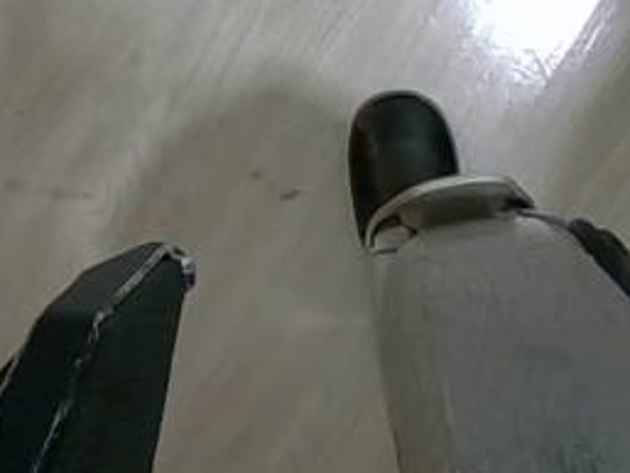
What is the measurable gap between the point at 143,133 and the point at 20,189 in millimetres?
83

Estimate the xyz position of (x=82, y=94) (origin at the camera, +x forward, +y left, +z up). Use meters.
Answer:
(0.617, 0.142, 0.088)

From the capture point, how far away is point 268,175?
0.631m

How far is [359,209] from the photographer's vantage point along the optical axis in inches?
24.35

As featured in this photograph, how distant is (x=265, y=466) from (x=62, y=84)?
27.7 cm

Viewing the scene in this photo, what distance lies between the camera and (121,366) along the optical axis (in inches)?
3.71

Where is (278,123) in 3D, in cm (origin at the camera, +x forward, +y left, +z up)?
(62.3, 2.3, 7.1)

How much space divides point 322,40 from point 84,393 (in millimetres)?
541

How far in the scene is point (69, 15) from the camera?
0.605 metres

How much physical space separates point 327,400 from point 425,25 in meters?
0.250

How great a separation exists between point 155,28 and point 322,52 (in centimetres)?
10.2

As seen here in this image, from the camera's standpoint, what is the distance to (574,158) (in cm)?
62.3

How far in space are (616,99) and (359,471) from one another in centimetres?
29.4

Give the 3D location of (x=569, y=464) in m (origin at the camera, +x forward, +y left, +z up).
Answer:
(0.157, -0.040, -0.035)

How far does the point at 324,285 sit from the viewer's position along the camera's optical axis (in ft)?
2.121

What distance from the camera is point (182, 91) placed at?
24.28 inches

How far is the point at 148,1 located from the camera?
603 millimetres

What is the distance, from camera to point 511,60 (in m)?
0.608
